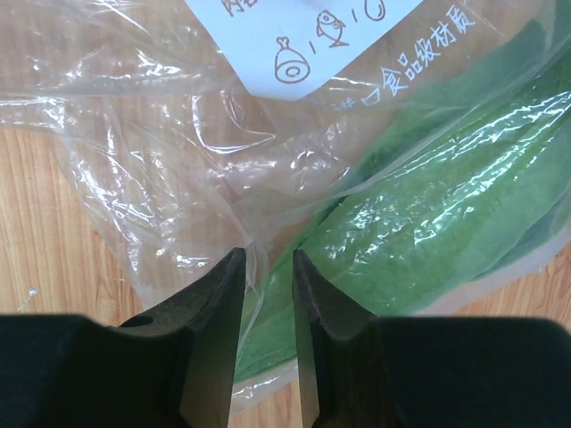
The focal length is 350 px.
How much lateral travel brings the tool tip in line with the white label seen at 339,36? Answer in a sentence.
The lateral shift required before the jaws line up with the white label seen at 339,36 is 2 centimetres to the right.

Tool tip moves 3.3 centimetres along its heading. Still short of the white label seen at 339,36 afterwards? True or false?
False.

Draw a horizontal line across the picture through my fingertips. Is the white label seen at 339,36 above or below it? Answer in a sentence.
In the picture, the white label seen at 339,36 is above the fingertips.

